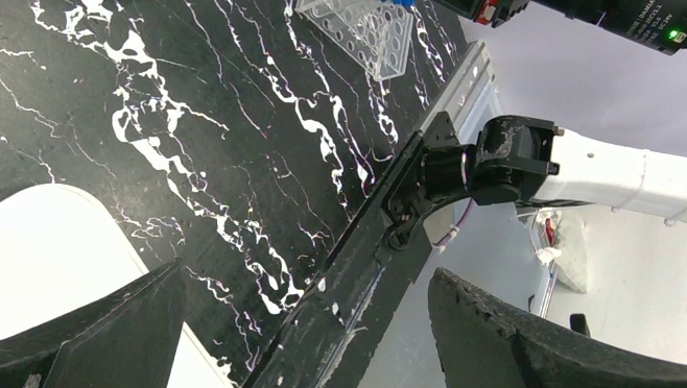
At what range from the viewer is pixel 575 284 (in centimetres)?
277.9

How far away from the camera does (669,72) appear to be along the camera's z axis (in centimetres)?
64.5

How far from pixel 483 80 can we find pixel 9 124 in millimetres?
674

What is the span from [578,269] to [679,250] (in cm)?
52.1

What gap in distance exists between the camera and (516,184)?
0.481 metres

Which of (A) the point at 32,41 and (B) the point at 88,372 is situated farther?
(A) the point at 32,41

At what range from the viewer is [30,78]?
24.4 centimetres

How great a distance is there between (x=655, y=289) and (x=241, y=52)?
297.3 cm

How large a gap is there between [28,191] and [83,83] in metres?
0.075

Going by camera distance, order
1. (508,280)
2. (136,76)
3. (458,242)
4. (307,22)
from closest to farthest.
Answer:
(136,76) < (307,22) < (458,242) < (508,280)

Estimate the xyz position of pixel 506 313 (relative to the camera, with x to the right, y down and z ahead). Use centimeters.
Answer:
(3.6, 2.7, 10.1)

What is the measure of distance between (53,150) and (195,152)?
0.096 meters

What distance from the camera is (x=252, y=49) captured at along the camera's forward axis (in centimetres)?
37.4

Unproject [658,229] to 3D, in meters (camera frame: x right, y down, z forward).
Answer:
(1.897, 0.221, 2.831)

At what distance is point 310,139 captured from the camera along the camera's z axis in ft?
1.391

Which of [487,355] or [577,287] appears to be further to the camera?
[577,287]

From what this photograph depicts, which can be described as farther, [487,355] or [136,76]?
[136,76]

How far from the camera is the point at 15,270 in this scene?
22.6 centimetres

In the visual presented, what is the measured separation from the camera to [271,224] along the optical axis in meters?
0.379

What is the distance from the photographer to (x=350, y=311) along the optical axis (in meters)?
0.455

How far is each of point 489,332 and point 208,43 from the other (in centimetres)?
31.2

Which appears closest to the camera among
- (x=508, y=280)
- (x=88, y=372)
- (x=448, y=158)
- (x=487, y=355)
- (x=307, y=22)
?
(x=88, y=372)

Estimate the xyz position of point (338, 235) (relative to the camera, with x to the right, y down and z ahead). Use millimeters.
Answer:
(-5, 41, 448)
